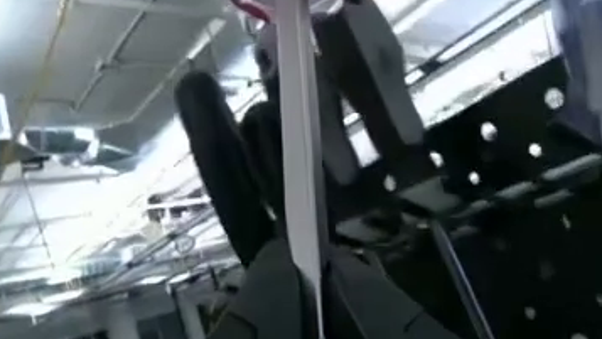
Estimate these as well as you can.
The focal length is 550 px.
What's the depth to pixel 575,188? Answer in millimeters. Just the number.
186

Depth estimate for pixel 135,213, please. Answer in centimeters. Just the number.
451.9

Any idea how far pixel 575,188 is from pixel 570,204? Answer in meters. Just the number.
0.006

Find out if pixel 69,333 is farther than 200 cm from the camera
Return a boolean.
true

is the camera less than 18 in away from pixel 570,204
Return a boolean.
true

